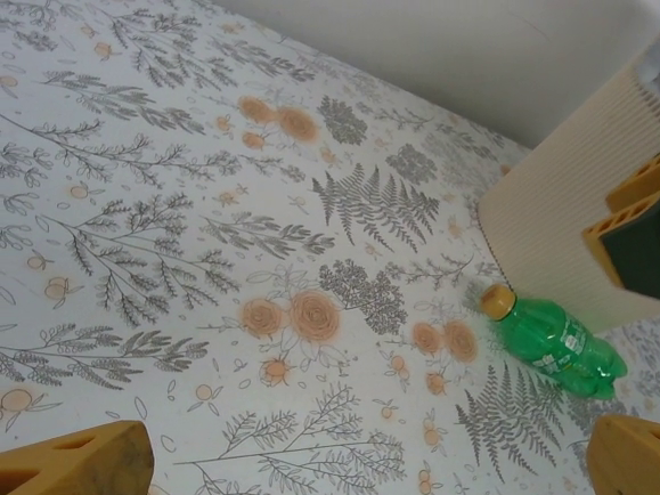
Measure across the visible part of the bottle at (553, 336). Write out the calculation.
True size: about 5.8 cm
Edges: (533, 368), (568, 314)
Size in pixels = sqrt((568 - 533)^2 + (368 - 314)^2) = 64 px
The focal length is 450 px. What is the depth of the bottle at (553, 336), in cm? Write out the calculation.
Depth = focal length * true size / size in pixels = 450 * 5.8 / 64 = 40.8 cm
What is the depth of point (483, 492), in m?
0.345
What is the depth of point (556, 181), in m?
0.428
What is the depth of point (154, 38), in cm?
37.4
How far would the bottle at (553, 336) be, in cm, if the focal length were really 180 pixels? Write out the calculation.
Depth = focal length * true size / size in pixels = 180 * 5.8 / 64 = 16.3 cm
